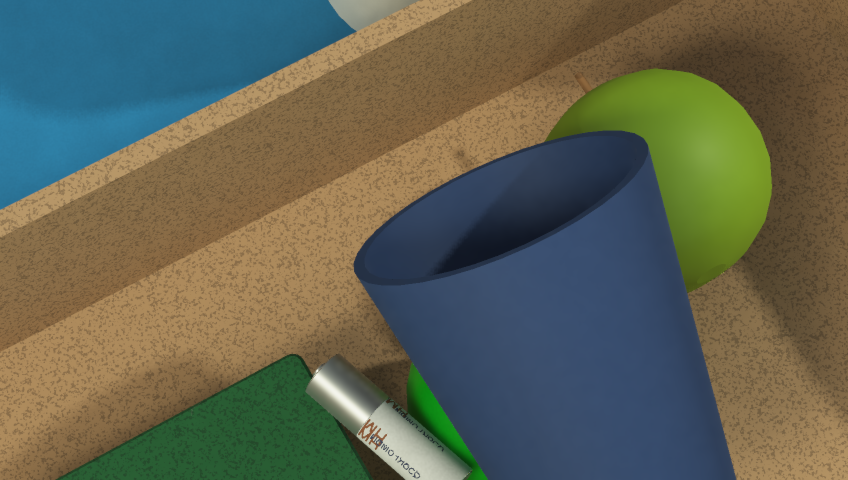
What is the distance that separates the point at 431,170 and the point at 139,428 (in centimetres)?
12.2

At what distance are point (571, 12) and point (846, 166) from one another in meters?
0.101

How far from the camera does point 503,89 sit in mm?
633

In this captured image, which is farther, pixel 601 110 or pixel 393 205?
pixel 393 205

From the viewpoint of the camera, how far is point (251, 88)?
0.557m

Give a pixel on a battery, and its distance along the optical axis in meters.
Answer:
(383, 423), 0.542 meters

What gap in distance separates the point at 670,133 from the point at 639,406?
0.104 metres

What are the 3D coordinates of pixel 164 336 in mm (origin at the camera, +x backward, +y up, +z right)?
(-605, -30, -80)

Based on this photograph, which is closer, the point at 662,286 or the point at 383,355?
the point at 662,286

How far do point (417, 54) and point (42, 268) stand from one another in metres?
0.125

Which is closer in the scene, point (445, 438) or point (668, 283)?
point (668, 283)

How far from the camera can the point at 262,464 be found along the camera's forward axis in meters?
0.550

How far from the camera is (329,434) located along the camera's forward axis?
21.79 inches

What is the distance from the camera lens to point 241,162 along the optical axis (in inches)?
22.78

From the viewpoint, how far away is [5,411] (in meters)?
0.596

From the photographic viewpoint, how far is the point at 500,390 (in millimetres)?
474

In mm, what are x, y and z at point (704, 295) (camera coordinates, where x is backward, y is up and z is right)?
(-609, -17, 87)

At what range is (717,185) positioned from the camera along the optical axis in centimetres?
55.3
